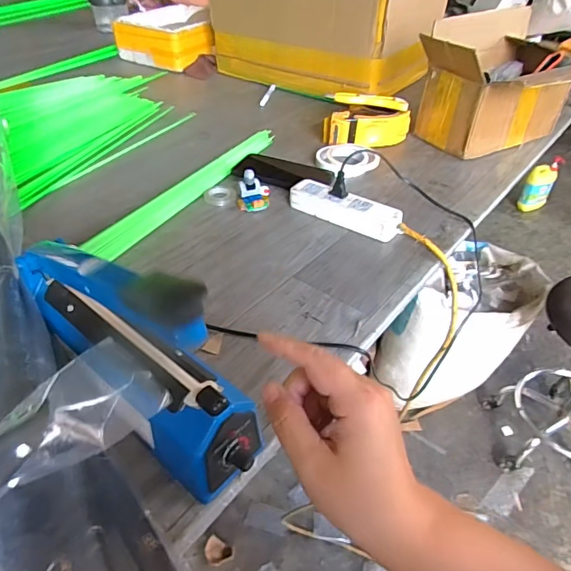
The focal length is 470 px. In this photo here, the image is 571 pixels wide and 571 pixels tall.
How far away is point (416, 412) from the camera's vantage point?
132.3 cm

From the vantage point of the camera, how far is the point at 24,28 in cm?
159.3

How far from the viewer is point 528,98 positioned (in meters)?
0.807

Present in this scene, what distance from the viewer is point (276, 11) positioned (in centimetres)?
102.2

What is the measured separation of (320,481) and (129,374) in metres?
0.155

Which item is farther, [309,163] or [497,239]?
[497,239]

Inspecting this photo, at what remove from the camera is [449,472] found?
1.168 metres

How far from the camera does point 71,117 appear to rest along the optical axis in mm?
941

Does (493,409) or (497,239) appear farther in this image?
(497,239)

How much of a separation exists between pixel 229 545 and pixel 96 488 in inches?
32.90

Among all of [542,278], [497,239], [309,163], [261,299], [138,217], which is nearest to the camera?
[261,299]

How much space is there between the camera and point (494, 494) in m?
1.124

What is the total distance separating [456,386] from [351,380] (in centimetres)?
115.8

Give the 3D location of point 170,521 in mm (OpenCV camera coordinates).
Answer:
(-90, 185, 367)

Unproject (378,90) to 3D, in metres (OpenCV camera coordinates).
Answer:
(0.199, -0.418, 1.002)

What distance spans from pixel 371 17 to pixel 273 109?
0.258 m

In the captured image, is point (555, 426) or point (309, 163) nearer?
point (309, 163)

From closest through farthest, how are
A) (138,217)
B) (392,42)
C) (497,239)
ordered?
(138,217)
(392,42)
(497,239)

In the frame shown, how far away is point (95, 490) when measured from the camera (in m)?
0.333

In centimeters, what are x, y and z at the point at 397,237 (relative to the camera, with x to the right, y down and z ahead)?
(15.8, -6.8, 65.9)

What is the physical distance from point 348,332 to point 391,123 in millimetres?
495

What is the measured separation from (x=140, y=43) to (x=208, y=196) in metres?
0.714

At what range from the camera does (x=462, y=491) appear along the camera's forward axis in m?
1.143
